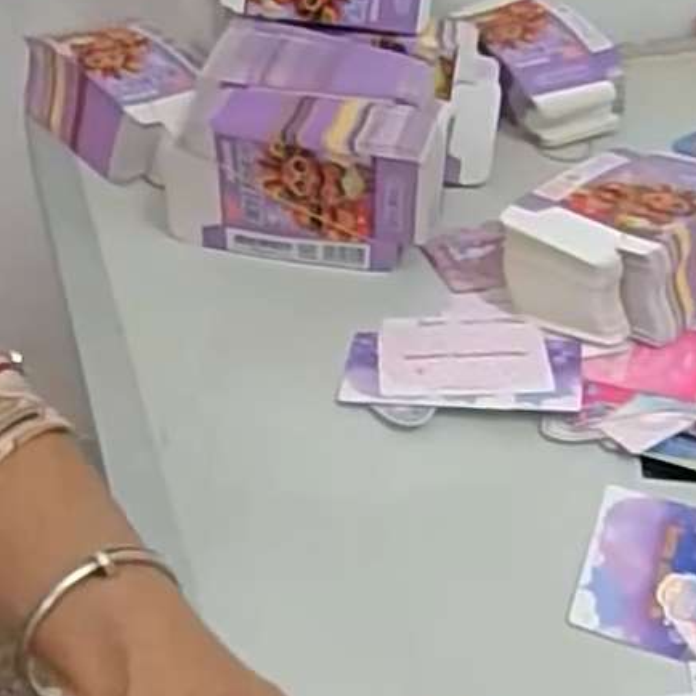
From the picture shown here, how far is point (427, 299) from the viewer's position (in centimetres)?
63.4

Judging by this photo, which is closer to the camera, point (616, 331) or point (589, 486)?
point (589, 486)

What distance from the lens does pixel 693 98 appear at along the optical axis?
2.971 feet

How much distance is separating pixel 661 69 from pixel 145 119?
0.449 metres

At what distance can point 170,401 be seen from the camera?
1.825 ft

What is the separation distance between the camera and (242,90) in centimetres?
64.1

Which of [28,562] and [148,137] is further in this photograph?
[148,137]

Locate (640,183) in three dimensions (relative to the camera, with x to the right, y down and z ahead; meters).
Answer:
(0.166, -0.093, 0.628)

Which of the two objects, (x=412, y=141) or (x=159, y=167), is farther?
(x=159, y=167)

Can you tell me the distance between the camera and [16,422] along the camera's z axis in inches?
14.07

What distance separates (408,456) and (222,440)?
9.0 cm

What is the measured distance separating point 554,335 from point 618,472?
9.5 centimetres

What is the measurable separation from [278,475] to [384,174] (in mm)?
178

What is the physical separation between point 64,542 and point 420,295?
0.334m

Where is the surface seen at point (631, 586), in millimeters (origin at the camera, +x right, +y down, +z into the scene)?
(123, 103, 478)

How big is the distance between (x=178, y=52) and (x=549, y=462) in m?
0.387

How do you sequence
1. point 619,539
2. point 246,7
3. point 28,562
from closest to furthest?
point 28,562 → point 619,539 → point 246,7

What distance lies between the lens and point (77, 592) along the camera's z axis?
1.046 feet

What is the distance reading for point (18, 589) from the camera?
1.075 feet

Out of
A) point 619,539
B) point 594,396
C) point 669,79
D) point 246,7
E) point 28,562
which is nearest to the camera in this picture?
point 28,562

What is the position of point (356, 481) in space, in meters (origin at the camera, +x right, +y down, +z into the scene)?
(0.004, 0.063, 0.523)

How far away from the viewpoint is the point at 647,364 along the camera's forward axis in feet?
1.888

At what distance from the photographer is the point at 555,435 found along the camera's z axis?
1.792ft
